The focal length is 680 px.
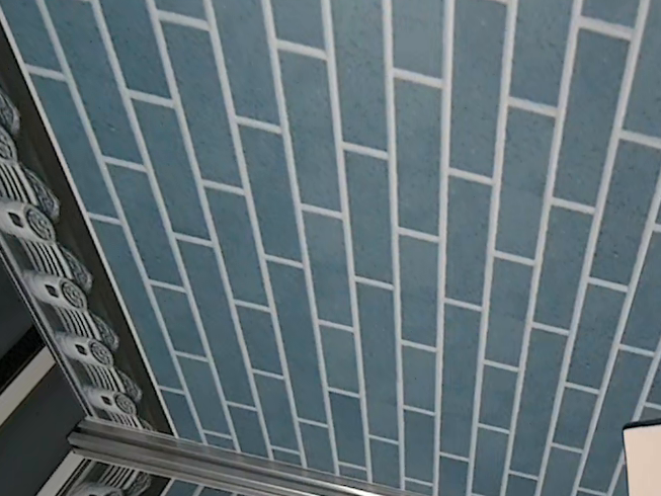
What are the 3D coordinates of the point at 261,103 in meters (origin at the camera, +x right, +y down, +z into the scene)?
(-0.041, -0.095, 0.595)

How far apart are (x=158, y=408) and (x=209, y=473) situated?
0.09 meters

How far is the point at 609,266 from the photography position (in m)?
0.54

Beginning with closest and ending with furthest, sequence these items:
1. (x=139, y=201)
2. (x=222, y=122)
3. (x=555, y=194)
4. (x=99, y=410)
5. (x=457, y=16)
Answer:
(x=457, y=16), (x=555, y=194), (x=222, y=122), (x=139, y=201), (x=99, y=410)

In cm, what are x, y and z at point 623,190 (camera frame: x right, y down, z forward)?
(21.6, -4.6, 50.0)

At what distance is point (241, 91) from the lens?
0.60 metres

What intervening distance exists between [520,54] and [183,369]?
0.53m

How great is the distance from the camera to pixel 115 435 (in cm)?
95.9

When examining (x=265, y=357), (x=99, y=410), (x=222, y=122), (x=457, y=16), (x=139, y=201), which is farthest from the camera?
(x=99, y=410)

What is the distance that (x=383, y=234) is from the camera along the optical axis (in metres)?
0.62

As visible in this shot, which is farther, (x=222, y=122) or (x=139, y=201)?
(x=139, y=201)

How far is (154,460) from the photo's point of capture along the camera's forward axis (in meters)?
0.93

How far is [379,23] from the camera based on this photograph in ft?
1.69

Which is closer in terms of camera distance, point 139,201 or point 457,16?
point 457,16

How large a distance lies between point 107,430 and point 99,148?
40.9 centimetres

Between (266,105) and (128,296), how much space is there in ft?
0.96

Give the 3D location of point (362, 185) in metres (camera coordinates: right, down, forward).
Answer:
(0.031, -0.045, 0.601)

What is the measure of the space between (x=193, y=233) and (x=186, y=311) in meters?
0.10

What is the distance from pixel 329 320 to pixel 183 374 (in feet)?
0.72

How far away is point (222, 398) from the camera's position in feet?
2.80

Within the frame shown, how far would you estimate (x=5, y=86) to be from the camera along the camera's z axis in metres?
0.69

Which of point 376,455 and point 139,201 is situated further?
point 376,455

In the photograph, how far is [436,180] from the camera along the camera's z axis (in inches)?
22.32
